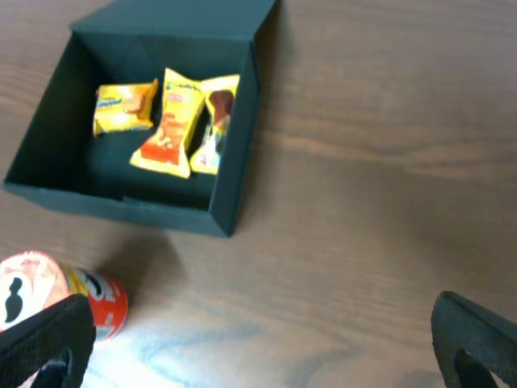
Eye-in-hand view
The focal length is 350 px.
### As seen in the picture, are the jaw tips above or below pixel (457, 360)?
above

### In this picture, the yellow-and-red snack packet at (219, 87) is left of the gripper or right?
left

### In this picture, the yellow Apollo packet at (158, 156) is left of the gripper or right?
left

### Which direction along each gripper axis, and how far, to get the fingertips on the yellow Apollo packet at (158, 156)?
left 10.4 cm; down 4.5 cm; forward 27.1 cm

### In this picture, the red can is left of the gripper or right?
left

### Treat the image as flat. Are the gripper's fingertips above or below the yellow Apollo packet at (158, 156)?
below

